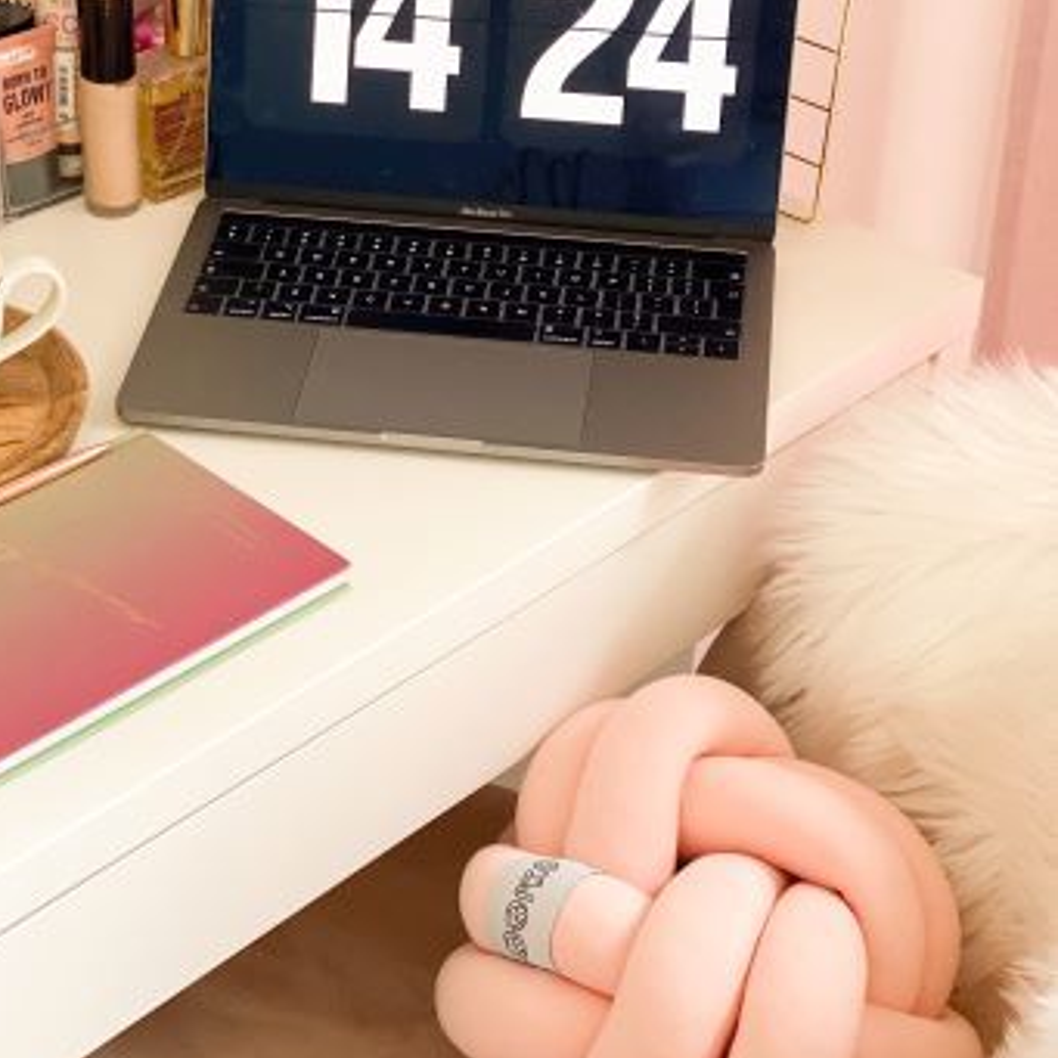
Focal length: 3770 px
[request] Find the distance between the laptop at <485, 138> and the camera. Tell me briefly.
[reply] Looks like 1.86 m.
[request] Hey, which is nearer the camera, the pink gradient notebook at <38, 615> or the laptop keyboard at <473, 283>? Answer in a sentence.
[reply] The pink gradient notebook is in front.
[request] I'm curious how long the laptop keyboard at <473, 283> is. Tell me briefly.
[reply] Looks like 0.26 m.
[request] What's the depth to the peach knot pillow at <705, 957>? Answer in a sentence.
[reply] It's about 1.55 m away.
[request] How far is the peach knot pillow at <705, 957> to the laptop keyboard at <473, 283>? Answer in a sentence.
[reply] That's roughly 0.40 m.
